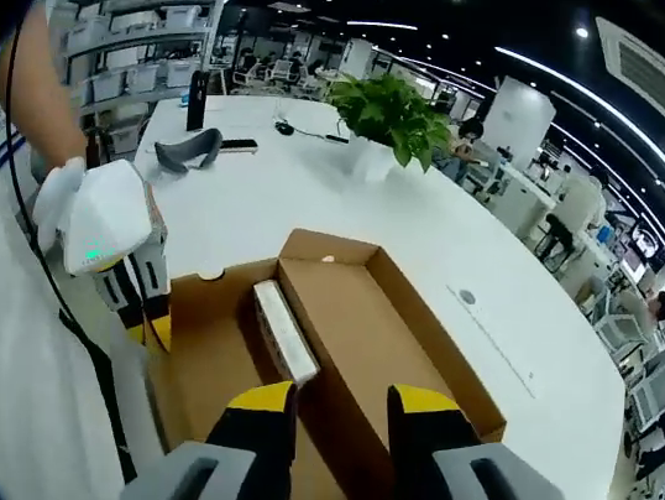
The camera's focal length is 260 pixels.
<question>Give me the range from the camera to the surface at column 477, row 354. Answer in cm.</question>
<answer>About 36.8 centimeters</answer>
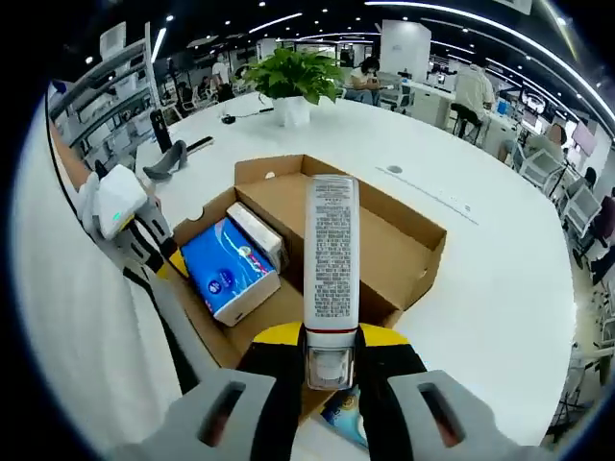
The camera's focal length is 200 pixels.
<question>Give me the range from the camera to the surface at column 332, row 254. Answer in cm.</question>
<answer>About 9.1 centimeters</answer>
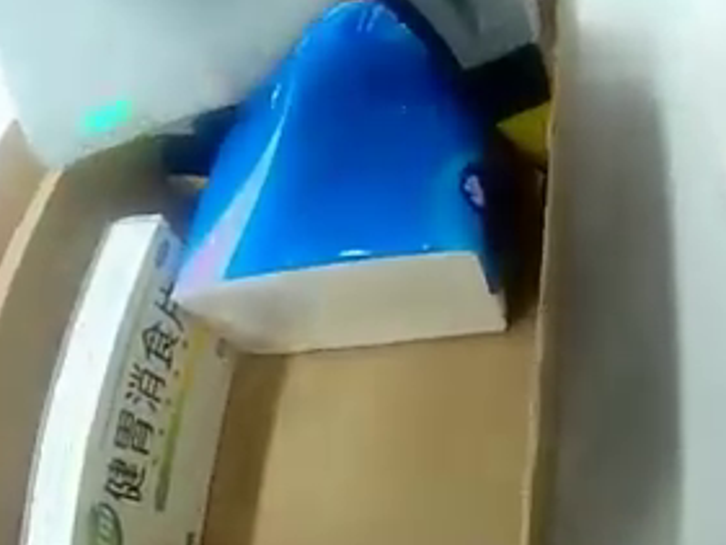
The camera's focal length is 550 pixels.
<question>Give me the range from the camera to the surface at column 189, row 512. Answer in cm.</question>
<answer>About 17.6 centimeters</answer>
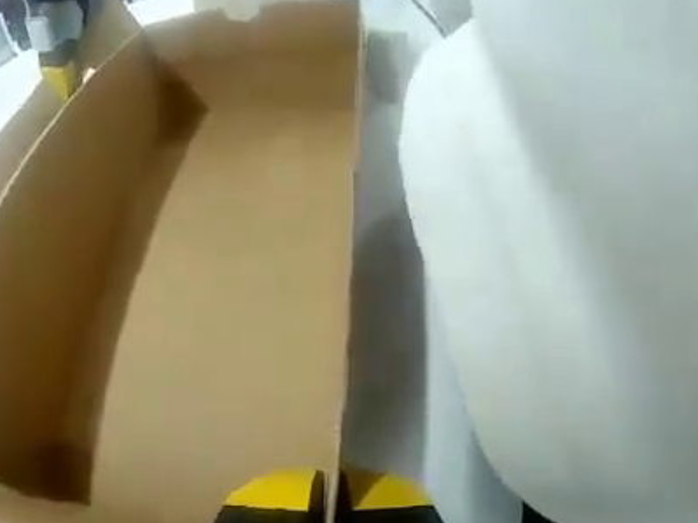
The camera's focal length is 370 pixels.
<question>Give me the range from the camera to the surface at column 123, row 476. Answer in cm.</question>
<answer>About 12.7 centimeters</answer>
